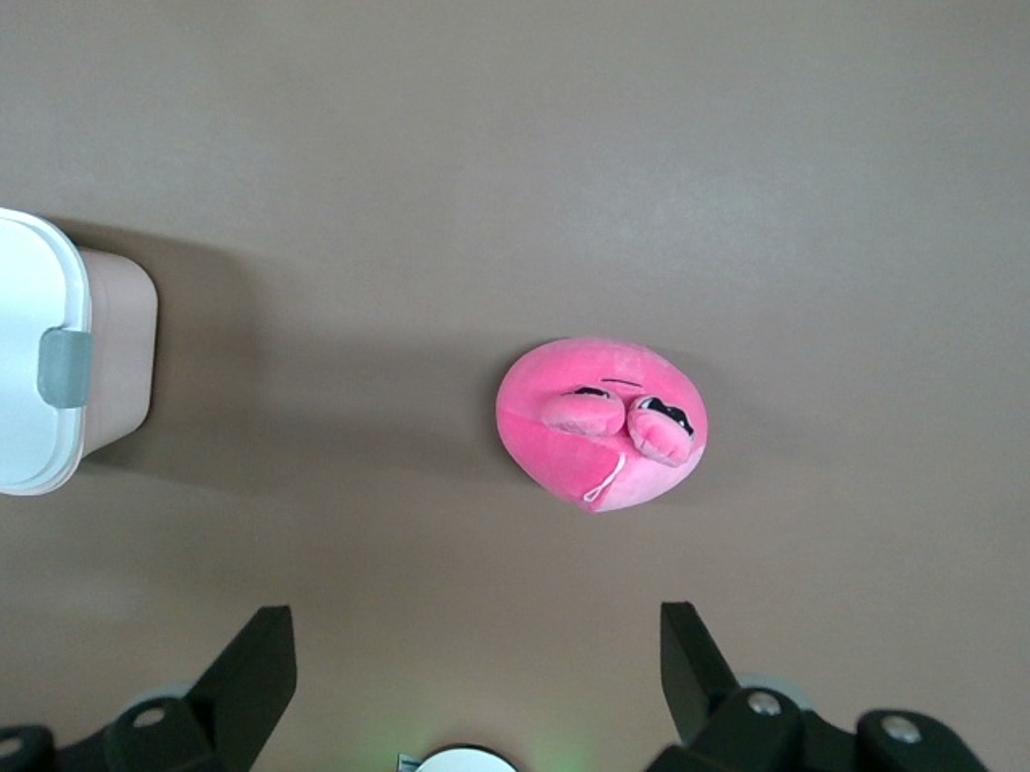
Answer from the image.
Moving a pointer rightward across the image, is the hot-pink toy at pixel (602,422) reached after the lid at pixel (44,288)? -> Yes
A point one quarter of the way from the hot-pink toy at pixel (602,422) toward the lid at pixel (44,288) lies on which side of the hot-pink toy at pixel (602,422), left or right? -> Left
